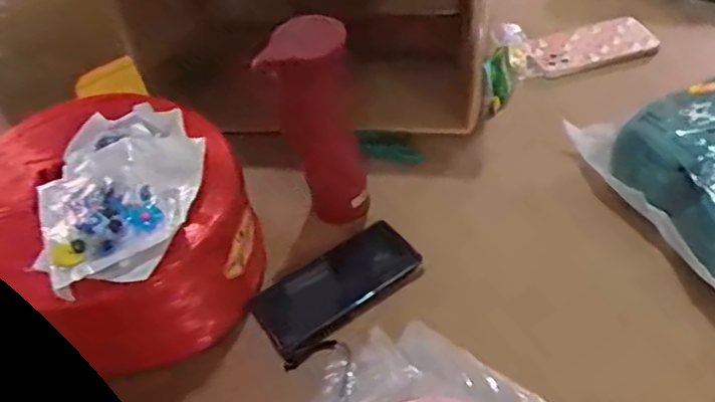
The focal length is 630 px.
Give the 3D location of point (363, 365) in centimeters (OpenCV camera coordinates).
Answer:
(0.5, 13.7, 52.9)

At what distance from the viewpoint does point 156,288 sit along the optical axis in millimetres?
507

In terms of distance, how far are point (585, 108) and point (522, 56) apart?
0.104 m

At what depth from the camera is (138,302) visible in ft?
1.678

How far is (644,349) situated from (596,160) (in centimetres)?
23.2

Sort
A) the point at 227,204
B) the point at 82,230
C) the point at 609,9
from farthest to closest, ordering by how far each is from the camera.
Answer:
1. the point at 609,9
2. the point at 227,204
3. the point at 82,230

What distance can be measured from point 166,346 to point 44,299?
0.112 m

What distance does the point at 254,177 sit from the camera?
90.0 centimetres

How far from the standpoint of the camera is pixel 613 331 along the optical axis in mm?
537

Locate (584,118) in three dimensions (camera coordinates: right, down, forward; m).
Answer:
(0.278, -0.101, 0.775)

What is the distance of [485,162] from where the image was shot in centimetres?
71.8

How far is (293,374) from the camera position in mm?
564

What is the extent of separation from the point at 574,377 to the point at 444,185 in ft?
0.796

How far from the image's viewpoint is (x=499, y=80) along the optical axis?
762 mm

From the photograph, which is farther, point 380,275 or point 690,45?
point 690,45

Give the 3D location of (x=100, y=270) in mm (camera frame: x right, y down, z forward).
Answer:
(-200, 54, 494)

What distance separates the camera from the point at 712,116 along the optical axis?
59.6cm

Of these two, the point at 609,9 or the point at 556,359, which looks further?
the point at 609,9

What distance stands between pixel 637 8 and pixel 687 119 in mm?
406

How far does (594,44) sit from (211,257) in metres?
0.598

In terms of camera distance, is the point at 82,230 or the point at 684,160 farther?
the point at 684,160

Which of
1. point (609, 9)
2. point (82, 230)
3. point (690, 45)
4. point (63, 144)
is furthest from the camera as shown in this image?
point (609, 9)

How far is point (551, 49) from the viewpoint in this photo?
0.844 m
